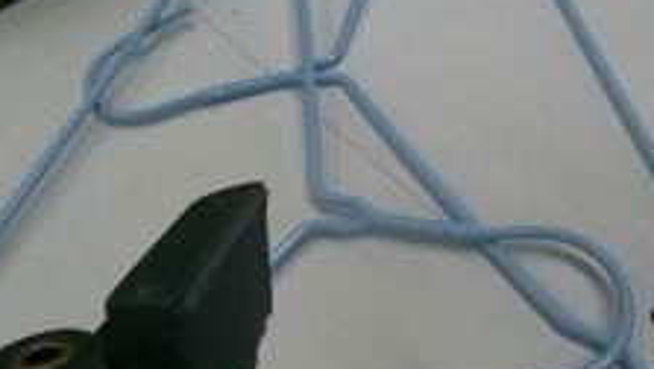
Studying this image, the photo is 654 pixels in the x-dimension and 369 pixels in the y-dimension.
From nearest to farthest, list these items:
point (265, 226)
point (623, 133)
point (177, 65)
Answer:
point (265, 226) → point (623, 133) → point (177, 65)

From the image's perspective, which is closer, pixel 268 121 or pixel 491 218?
pixel 491 218

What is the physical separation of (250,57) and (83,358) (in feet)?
0.686

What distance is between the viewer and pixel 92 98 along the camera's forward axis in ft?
0.851

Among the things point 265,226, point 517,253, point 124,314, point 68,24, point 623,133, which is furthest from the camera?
point 68,24

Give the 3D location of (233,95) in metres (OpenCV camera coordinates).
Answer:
(-0.035, -0.034, 0.251)

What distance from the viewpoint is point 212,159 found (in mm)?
234

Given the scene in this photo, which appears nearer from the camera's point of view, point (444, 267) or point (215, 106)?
point (444, 267)

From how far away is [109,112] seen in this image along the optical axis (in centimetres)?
25.5

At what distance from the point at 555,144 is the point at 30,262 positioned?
178mm

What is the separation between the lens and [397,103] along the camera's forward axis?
236 mm

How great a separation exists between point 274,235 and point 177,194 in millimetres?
41

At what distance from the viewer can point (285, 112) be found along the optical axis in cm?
24.3

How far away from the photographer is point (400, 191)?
210 millimetres

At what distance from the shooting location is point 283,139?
235mm

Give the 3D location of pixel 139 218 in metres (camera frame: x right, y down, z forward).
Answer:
(-0.062, 0.011, 0.223)

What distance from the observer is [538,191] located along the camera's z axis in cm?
20.0

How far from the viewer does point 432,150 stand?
0.218 m

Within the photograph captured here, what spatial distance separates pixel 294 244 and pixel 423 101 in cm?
7.4

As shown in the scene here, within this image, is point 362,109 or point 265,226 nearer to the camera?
point 265,226

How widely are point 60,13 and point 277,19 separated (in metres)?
0.104

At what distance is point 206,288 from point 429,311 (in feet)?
0.385

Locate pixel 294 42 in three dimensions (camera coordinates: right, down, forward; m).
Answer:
(-0.012, -0.059, 0.268)
